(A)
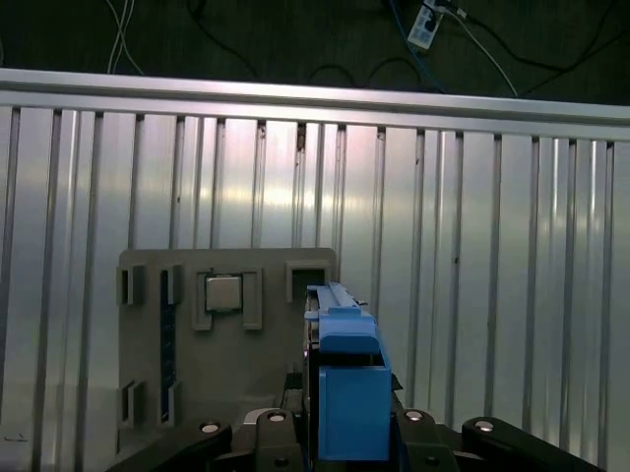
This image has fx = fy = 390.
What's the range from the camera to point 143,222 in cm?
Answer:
38.2 centimeters.
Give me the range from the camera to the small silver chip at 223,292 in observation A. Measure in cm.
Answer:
36.5 centimeters.
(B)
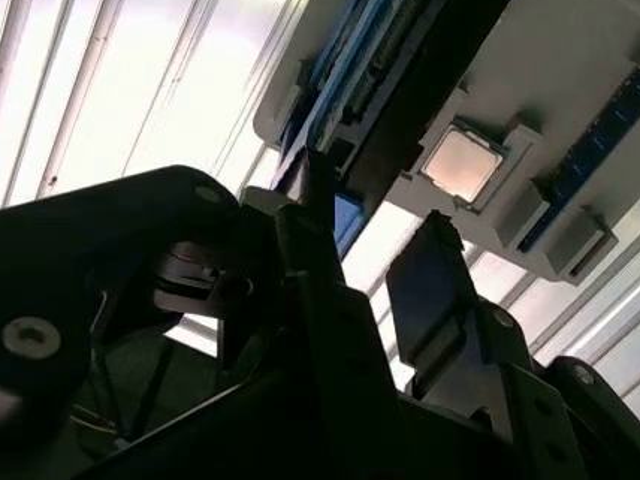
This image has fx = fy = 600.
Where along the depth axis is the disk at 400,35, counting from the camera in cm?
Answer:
14.7 centimeters.
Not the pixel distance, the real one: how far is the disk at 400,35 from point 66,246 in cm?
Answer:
9.8 centimeters.
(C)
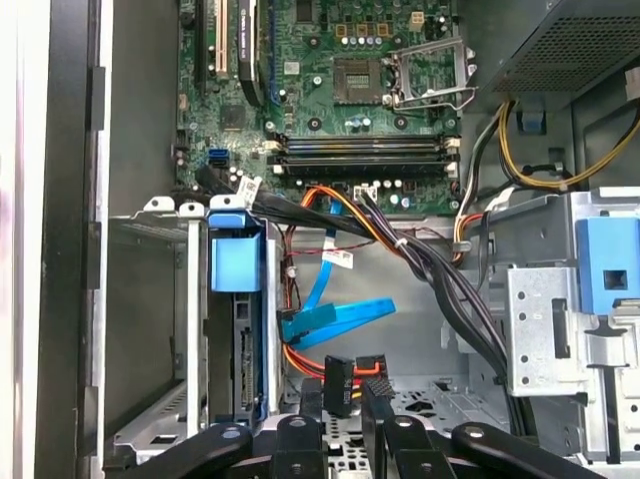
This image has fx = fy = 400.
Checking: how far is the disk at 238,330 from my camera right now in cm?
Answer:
19.7 centimeters.
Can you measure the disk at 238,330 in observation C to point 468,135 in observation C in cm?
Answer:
27.2 centimeters.
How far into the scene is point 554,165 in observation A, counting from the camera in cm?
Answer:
40.1 centimeters.
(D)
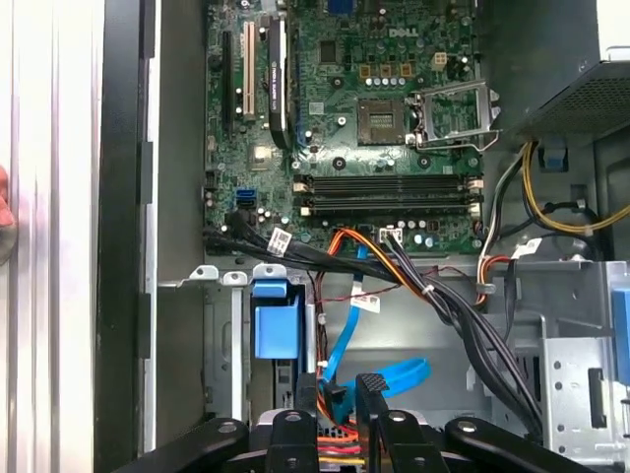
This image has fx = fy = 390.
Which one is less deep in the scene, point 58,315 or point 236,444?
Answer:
Point 236,444.
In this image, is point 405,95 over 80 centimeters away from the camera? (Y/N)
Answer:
N.
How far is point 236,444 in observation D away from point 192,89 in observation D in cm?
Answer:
27.6 centimeters.
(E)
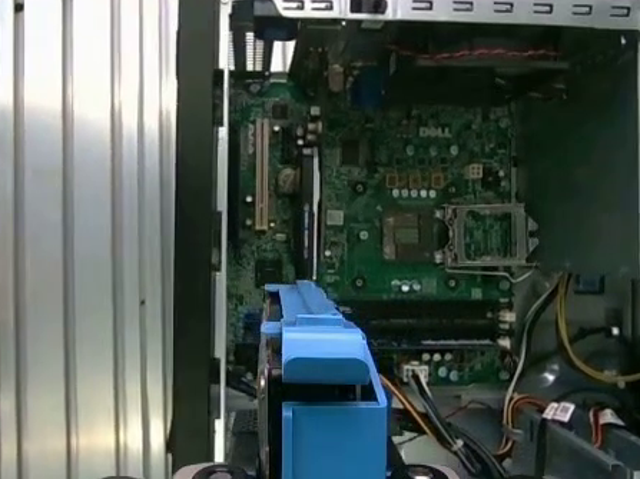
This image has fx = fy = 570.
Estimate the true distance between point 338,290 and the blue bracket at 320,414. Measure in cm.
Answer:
34.3 centimeters.
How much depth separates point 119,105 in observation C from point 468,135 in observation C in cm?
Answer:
12.1 centimeters.
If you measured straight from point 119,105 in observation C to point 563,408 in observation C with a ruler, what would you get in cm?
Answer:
29.6 centimeters.
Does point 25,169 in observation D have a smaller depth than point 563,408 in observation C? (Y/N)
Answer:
N.
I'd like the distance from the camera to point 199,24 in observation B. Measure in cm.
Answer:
29.8 centimeters.
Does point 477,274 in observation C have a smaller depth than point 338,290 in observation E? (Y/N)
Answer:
Y.
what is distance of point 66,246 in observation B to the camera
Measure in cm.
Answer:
8.3 centimeters.
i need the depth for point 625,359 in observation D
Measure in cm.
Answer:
18.3 centimeters.
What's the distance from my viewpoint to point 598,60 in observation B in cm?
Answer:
28.8 centimeters.
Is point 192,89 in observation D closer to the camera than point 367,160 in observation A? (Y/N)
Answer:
Y.
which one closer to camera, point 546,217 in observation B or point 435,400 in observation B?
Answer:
Point 435,400 in observation B.
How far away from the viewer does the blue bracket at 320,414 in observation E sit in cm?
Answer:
11.2 centimeters.
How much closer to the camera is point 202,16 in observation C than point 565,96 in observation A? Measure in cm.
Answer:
93.5 centimeters.
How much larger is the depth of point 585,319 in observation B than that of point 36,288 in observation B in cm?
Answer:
30.5 centimeters.
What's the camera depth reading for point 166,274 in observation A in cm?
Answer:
35.6 centimeters.
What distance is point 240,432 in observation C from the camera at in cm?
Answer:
10.5 centimeters.
